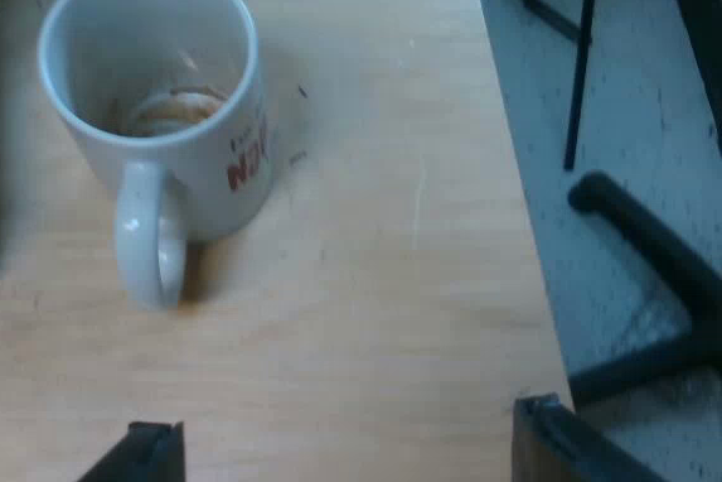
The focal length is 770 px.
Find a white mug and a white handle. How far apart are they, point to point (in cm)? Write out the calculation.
White mug: pixel (124, 41), depth ~ 32.5 cm
White handle: pixel (149, 222), depth ~ 28.6 cm
Gap in the image plane ~ 8.2 cm
Depth gap = 32.5 - 28.6 = 3.9 cm
Total distance = sqrt(gap in the image plane**2 + depth gap**2) = sqrt(8.2**2 + 3.9**2) = 9.1 cm
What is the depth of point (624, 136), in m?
1.126
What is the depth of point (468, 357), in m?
0.354
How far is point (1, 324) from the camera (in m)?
0.353
